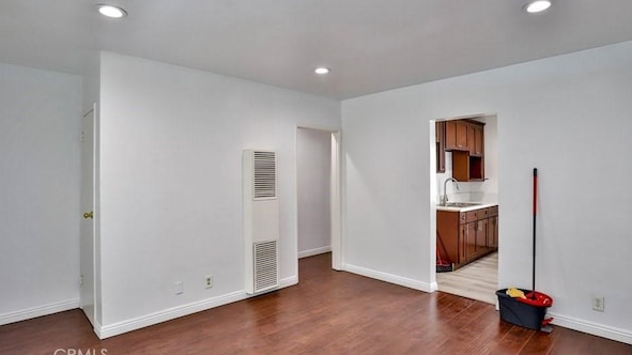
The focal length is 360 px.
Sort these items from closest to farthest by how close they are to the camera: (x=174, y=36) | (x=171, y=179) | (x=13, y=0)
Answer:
1. (x=13, y=0)
2. (x=174, y=36)
3. (x=171, y=179)

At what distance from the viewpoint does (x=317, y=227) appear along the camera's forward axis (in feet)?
20.4

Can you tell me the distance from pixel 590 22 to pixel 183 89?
3.42 meters

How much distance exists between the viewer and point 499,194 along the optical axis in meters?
3.63

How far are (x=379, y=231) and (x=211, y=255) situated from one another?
2.14 meters

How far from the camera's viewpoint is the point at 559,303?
129 inches

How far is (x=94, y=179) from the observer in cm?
326

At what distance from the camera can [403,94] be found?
14.6 feet

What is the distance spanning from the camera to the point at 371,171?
15.8 ft

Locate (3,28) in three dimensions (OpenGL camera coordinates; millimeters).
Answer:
(-2216, 1060, -2610)

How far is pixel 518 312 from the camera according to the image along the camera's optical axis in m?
3.25

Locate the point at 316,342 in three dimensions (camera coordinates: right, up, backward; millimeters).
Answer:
(1, -1352, -2994)

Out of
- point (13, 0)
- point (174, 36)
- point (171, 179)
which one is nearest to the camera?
point (13, 0)

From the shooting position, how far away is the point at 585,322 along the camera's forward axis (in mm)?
3117

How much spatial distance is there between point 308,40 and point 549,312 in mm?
3249

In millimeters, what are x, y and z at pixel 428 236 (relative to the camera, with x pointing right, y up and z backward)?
(1321, -697, -4254)

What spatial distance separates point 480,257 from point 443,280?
1.45 metres

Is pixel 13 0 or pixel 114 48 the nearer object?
pixel 13 0

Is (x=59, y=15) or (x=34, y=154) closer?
(x=59, y=15)

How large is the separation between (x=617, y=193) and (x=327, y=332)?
2.69 metres

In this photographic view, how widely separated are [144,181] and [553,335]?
3832 millimetres

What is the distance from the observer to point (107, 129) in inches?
124
